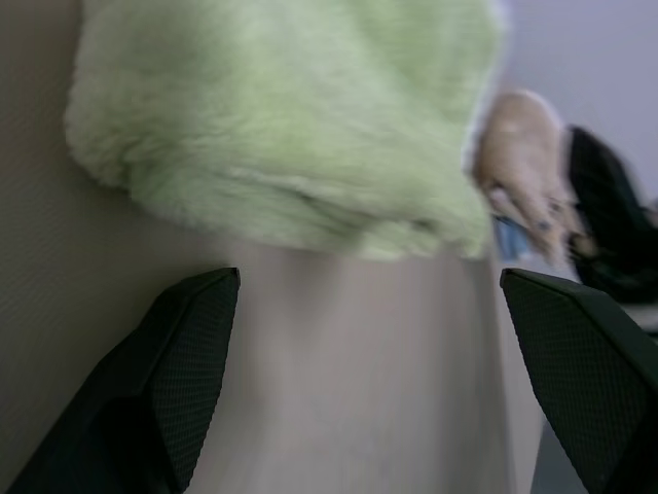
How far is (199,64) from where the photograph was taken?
0.210 feet

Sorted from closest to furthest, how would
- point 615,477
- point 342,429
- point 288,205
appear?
point 615,477
point 288,205
point 342,429

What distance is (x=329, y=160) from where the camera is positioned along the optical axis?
3.26 inches

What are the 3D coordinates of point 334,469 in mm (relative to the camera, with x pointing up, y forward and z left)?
(-72, 131, -2)

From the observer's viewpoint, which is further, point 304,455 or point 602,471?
point 304,455

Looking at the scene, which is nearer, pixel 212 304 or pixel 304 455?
pixel 212 304

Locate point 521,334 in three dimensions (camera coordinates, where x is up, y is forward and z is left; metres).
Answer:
(-0.020, 0.093, -0.044)

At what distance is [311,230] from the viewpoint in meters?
0.102

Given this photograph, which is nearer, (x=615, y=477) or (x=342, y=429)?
(x=615, y=477)

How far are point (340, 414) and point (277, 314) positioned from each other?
4.7cm

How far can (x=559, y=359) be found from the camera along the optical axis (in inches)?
3.00

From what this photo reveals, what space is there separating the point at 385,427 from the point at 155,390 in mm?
126

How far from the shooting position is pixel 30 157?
6.5 centimetres

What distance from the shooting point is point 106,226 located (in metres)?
0.075

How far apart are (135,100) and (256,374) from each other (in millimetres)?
72

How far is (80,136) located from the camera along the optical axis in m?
0.067

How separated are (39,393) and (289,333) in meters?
0.065

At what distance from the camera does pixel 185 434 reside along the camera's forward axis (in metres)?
0.069

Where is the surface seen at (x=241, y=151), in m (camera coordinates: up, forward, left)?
(0.017, 0.070, 0.015)

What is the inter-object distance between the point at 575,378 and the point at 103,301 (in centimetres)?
8.8

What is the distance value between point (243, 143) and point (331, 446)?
105 millimetres

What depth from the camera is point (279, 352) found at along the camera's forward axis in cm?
11.6

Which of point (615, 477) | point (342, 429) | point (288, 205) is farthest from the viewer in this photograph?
point (342, 429)
